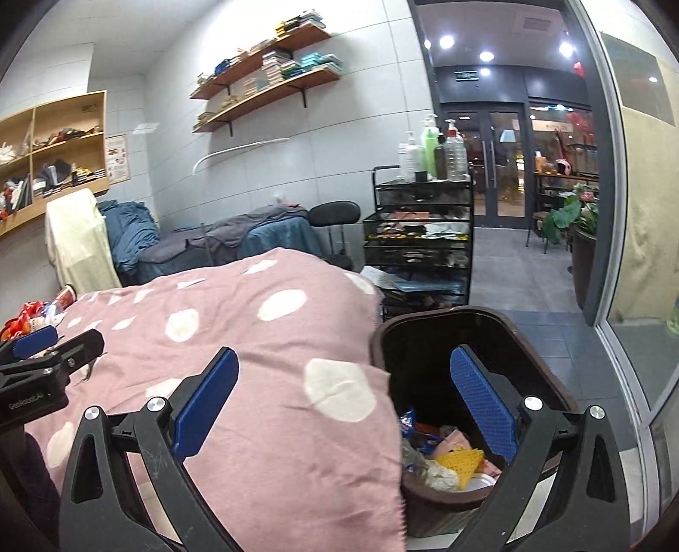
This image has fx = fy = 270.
<question>Please give distance of the black trolley at pixel (420, 238) from point (244, 254). I need it in cm.</question>
<answer>75.2cm</answer>
<question>What is the depth value of the dark brown bin at pixel (430, 341)? I need it in cm.</question>
<answer>40.4cm</answer>
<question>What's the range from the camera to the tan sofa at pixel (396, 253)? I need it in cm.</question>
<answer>no tan sofa in this image</answer>
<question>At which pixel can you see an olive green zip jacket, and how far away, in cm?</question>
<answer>olive green zip jacket not visible</answer>
